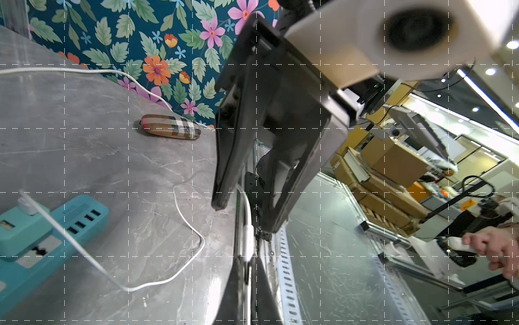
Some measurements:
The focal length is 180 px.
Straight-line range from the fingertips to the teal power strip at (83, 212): 28.8 centimetres.
